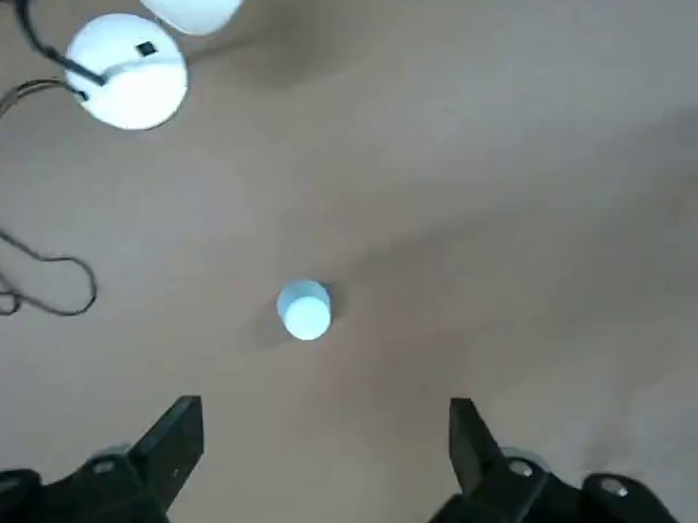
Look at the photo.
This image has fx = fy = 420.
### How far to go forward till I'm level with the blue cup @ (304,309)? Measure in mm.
That'd be 375 millimeters.

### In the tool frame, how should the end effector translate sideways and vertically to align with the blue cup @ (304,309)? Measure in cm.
You'd move 6 centimeters left and 5 centimeters down.

